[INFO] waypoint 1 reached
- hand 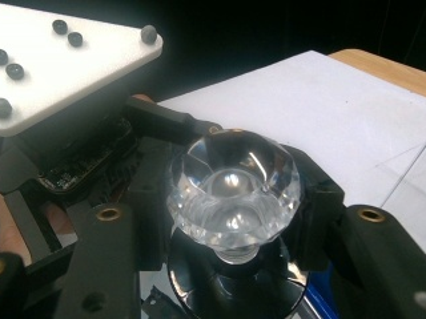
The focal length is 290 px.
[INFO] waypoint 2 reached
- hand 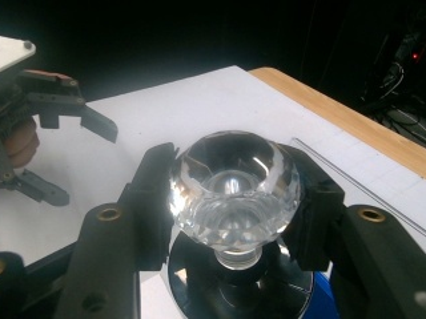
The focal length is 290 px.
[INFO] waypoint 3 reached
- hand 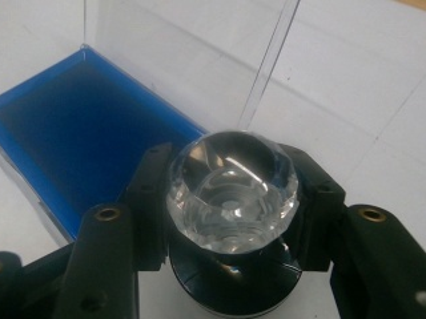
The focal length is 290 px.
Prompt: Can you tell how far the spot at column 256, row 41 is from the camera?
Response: 22.8 cm

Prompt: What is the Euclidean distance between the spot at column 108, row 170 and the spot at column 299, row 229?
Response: 10.1 cm

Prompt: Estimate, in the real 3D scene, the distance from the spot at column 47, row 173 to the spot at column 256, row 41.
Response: 17.6 cm

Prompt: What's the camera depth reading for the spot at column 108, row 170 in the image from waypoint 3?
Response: 14.6 cm

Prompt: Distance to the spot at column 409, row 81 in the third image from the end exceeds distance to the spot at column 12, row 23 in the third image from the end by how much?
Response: 37.2 cm

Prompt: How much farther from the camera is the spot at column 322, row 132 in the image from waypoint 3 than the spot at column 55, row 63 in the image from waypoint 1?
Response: 9.2 cm

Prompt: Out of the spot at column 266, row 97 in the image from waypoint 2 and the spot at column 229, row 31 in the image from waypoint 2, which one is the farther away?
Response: The spot at column 229, row 31 in the image from waypoint 2

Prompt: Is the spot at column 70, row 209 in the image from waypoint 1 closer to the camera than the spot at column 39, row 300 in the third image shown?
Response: No

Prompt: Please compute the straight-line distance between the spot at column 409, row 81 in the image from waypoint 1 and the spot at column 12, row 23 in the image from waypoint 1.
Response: 52.5 cm

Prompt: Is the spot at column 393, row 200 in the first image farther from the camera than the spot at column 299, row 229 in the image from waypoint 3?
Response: Yes

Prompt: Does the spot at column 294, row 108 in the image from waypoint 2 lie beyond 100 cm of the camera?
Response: No

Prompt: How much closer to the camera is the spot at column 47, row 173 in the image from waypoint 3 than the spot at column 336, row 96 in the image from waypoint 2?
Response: 142.3 cm

